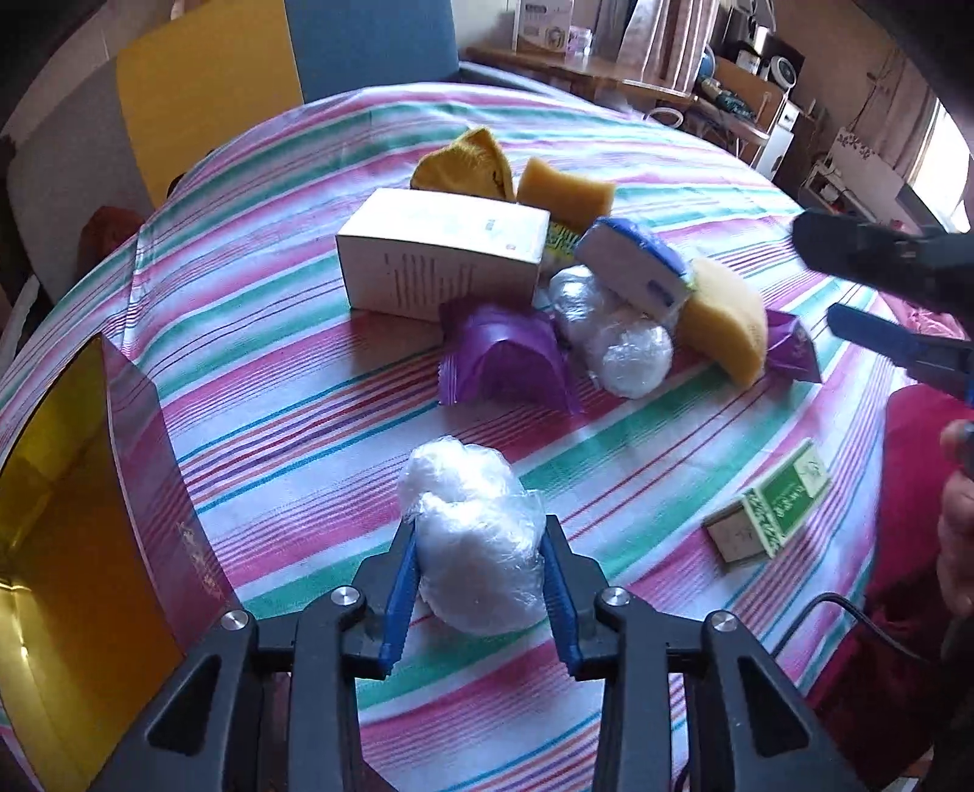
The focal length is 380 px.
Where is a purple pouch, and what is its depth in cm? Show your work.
Position in the image: (502, 353)
Endpoints: (446, 350), (566, 358)
Apparent span = sqrt((566 - 446)**2 + (358 - 350)**2) = 120 px
Real span ~ 5.1 cm
Distance = focal length * real span / apparent span = 380 * 5.1 / 120 = 16.1 cm
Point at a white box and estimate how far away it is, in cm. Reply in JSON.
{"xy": [414, 251], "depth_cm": 15.4}
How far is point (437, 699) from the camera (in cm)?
10.9
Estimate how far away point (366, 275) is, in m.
0.170
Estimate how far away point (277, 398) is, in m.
0.164
